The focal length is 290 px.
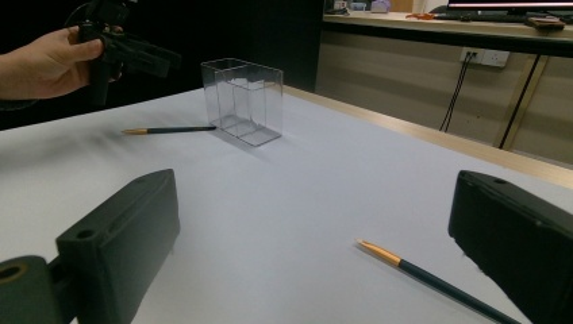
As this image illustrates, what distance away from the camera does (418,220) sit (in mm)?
291

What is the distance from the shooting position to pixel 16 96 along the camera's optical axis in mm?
366

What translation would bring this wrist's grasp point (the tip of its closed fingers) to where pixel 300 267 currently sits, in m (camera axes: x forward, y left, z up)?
(0.131, -0.003, -0.082)

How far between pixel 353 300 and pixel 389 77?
1.487m

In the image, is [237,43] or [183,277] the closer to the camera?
[183,277]

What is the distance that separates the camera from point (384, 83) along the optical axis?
154.7cm

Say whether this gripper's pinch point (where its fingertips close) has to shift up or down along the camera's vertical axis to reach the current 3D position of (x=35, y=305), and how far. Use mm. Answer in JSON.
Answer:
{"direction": "down", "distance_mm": 17}

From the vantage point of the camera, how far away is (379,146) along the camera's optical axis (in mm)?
431

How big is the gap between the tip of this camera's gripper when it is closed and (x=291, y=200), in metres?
0.213

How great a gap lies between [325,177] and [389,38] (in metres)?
1.220

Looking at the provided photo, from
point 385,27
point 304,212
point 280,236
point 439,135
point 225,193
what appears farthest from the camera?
point 385,27

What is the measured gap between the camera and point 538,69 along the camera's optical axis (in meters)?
1.146

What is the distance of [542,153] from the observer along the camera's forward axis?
1.260 m

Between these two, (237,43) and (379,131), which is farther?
(237,43)

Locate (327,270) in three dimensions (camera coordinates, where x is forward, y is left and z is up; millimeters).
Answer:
(240, -34, -90)

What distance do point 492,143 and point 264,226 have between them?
1.461 meters

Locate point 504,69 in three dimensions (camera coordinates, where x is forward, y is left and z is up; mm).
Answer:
(1212, -910, 383)

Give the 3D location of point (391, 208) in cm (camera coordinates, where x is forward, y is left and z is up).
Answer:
(30.8, -11.0, -5.0)

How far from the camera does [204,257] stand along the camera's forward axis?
0.253m

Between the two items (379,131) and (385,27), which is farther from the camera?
(385,27)

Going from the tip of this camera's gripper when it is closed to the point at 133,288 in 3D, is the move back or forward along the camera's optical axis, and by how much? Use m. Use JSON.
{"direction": "back", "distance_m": 0.046}

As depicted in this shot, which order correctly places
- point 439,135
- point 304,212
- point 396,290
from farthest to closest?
point 439,135
point 304,212
point 396,290

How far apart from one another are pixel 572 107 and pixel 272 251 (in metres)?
1.462

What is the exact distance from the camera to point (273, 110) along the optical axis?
0.424 m

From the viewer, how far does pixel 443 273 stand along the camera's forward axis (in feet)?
0.778

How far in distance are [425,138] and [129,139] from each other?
47.9 cm

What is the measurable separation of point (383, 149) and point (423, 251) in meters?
0.193
